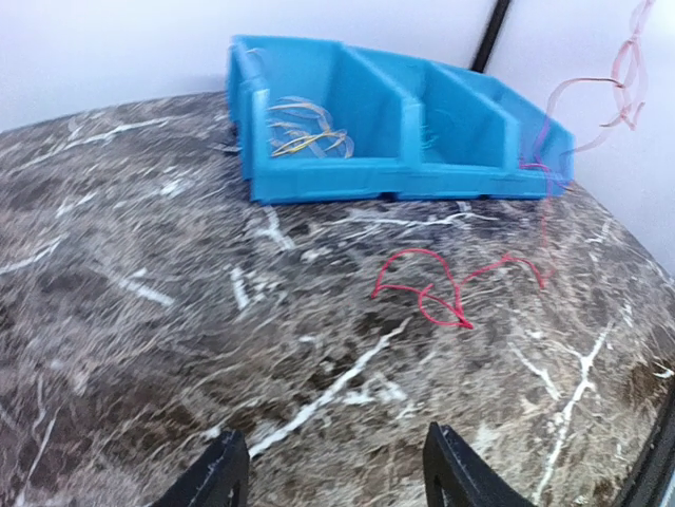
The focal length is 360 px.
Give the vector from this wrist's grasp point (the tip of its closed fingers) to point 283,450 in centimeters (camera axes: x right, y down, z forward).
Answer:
(-3.0, 6.3, 10.3)

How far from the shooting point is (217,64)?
0.520 m

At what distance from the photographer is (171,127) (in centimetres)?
41.9

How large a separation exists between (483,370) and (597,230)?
1.335 feet

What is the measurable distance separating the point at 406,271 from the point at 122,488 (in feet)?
0.913

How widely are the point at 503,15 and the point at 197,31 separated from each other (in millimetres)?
699

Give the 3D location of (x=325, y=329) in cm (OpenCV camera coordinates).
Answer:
(-0.3, 5.4, 26.3)

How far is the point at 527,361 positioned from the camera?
0.275m

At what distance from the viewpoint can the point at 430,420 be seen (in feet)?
0.742

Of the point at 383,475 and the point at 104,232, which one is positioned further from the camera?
the point at 104,232

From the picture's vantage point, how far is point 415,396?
0.238m

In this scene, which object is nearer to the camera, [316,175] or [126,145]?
[316,175]

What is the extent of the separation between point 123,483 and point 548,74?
951 millimetres

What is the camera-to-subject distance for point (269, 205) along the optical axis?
347 millimetres

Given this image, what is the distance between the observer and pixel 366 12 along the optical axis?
570 millimetres

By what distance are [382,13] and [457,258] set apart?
523 millimetres

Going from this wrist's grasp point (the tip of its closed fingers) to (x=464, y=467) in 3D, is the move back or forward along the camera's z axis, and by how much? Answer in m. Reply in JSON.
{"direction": "back", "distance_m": 0.026}

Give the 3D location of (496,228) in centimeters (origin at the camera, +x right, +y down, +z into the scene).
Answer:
(20.2, -3.2, 40.6)

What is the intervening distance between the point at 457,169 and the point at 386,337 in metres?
0.209

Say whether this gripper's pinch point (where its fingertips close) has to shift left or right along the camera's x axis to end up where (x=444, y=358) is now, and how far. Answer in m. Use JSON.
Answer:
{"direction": "right", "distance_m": 0.087}

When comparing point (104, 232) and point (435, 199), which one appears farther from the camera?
point (435, 199)

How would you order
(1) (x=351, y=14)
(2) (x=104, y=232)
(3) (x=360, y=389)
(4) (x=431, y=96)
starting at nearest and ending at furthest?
(3) (x=360, y=389), (2) (x=104, y=232), (4) (x=431, y=96), (1) (x=351, y=14)

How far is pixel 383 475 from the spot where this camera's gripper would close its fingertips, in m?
0.135

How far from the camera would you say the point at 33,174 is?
31.1cm

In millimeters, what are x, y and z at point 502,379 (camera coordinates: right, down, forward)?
(141, 101, 259)

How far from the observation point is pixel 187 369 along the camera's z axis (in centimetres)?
21.8

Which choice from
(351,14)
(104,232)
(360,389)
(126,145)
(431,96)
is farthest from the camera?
(351,14)
